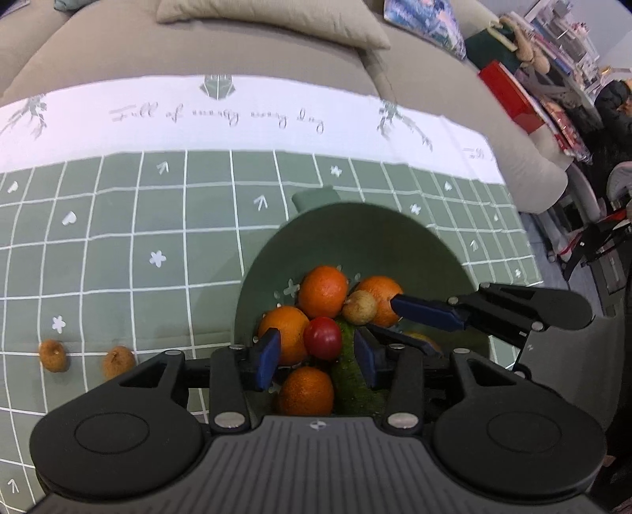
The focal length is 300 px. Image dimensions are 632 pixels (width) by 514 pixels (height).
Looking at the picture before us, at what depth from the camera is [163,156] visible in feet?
0.839

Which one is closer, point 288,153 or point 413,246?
point 413,246

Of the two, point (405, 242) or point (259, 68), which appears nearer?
point (405, 242)

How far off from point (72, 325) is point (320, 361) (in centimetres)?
20.1

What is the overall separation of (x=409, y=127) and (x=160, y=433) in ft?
1.608

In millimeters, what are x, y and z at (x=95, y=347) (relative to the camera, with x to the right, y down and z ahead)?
(-171, 64, 172)

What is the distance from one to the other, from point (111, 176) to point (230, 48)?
294mm

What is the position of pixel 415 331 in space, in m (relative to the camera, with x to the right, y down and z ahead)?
(0.091, 0.062, 0.259)

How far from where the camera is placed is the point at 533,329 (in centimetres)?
13.2

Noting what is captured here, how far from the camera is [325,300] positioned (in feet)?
0.709

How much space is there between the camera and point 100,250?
0.657ft

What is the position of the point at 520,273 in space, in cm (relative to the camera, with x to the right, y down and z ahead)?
(32.4, 1.5, 39.0)

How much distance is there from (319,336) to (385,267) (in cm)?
9.9

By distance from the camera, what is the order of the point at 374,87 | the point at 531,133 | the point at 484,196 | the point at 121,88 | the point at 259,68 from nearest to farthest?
the point at 121,88 → the point at 259,68 → the point at 484,196 → the point at 374,87 → the point at 531,133

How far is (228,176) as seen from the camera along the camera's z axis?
272 mm

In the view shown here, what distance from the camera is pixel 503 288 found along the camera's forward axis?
170 mm

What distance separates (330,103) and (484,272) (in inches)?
12.60

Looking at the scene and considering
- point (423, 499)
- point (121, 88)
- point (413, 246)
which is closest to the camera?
point (423, 499)

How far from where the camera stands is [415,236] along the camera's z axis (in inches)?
9.06

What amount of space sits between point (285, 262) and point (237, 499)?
0.179 metres

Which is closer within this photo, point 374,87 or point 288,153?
point 288,153

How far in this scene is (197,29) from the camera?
1.139ft

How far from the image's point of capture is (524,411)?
0.053 meters
